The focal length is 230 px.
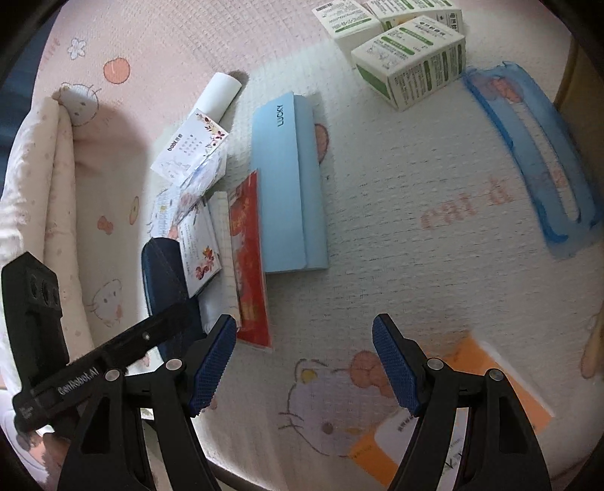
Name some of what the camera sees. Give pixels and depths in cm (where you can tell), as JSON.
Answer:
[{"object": "light blue box", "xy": [289, 185], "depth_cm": 16.1}, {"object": "folded blanket", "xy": [42, 196]}, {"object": "orange-and-white box", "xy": [460, 429]}, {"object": "white roll", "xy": [223, 94], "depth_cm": 23.5}, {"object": "blue plastic sleeve", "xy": [536, 159]}, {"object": "red booklet", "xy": [249, 257], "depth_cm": 17.9}]

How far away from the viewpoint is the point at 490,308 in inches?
4.36

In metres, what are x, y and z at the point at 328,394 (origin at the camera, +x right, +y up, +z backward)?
(0.021, -0.110, -0.161)

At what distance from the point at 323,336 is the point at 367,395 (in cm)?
5.8

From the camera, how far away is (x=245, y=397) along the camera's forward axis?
0.203m

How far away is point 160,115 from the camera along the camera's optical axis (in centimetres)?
31.3

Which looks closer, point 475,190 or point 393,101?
point 475,190

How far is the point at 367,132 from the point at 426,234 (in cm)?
9.3

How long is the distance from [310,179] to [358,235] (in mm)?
55

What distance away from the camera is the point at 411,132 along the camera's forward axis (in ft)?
0.478

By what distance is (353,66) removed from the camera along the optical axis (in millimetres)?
171

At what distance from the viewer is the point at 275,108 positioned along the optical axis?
0.580ft

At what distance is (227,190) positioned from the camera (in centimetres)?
23.9

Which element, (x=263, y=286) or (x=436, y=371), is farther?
(x=263, y=286)

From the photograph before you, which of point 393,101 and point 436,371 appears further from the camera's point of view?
point 393,101

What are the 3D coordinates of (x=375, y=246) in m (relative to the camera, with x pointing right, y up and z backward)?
(0.050, 0.006, -0.156)

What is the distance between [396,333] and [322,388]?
10.6cm

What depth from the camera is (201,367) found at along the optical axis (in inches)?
2.87
